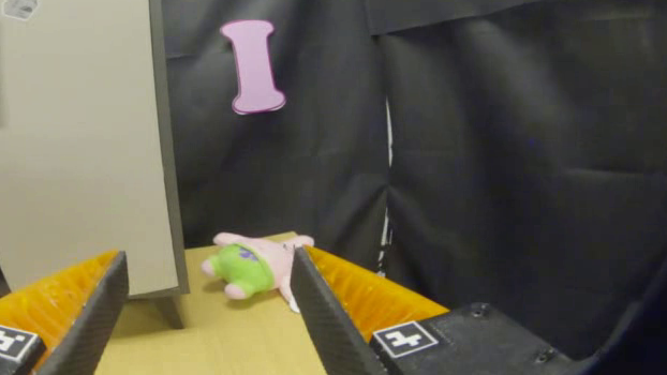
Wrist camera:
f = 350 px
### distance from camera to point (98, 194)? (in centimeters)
about 35.0 cm

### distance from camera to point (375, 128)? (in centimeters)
about 115.6 cm

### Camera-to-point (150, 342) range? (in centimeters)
about 45.8 cm

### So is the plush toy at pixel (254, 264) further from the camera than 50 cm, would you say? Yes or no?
yes

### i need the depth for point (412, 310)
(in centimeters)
about 11.3 cm

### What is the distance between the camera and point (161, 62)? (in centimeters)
about 35.7 cm

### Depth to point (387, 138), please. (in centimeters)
about 119.3 cm

